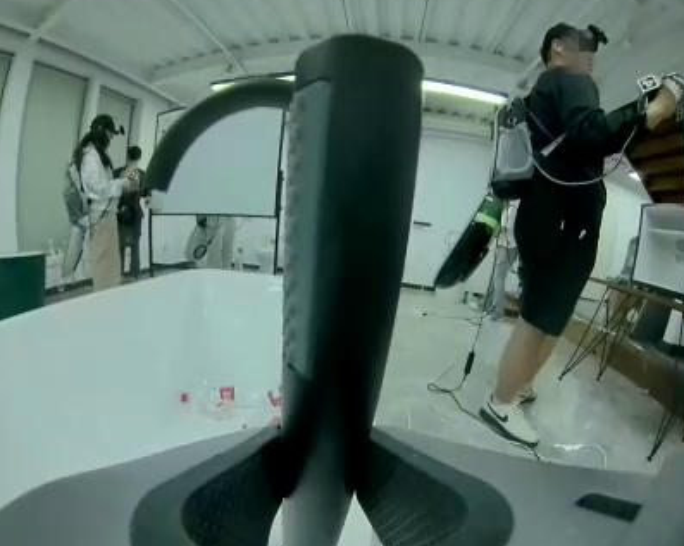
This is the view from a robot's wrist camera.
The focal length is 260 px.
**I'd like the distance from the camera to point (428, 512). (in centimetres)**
I'd estimate 5.7 cm.

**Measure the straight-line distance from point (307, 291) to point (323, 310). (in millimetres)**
That's roughly 7 mm.

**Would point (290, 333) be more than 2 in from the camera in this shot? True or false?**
True

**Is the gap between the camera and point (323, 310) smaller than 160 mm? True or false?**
True

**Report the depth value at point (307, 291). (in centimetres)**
About 7.1 cm from the camera.

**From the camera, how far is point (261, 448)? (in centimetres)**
Around 7.5 cm.

